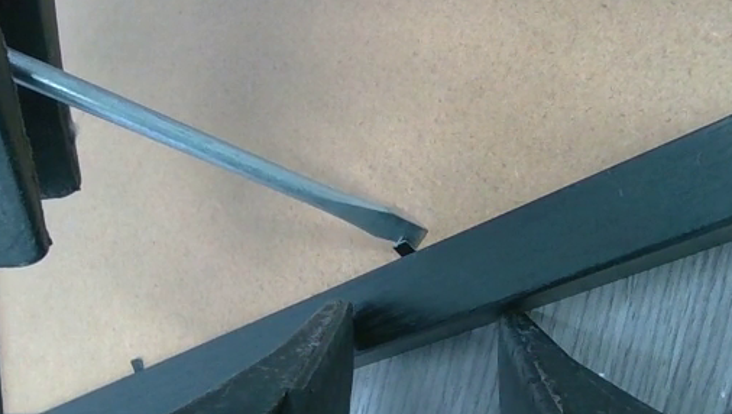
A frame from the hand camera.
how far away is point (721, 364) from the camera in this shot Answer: 12.1 centimeters
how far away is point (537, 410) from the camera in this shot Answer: 8.3 centimeters
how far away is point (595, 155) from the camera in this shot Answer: 12.4 centimeters
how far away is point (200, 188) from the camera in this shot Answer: 20.3 centimeters
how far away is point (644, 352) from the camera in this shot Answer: 13.1 centimeters
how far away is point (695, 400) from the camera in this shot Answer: 12.3 centimeters
